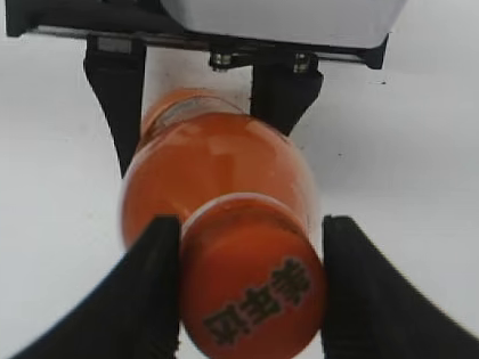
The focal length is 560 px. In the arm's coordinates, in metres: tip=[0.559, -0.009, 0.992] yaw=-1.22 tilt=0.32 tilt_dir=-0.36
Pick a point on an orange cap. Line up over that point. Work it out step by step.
Orange cap: pixel (253, 301)
Where the gripper would land: (253, 257)
Error right in the picture ≈ -0.004 m
Error up in the picture ≈ -0.001 m
Picture right, in the arm's axes = (cos(yaw), sin(yaw)) = (cos(-1.22), sin(-1.22)) = (0.344, -0.939)
Picture up, in the arm's axes = (-sin(yaw), cos(yaw)) = (0.939, 0.344)
Move = error right × picture right + error up × picture up = -0.004 × (0.344, -0.939) + (-0.001) × (0.939, 0.344) = (-0.002, 0.003) m
New position = tip + move = (0.559, -0.009) + (-0.002, 0.003) = (0.557, -0.006) m
Distance to move = √((-0.002)² + 0.003²) = 0.004 m
Lined up already (within 0.02 m)? 0.004 < 0.02, so yes
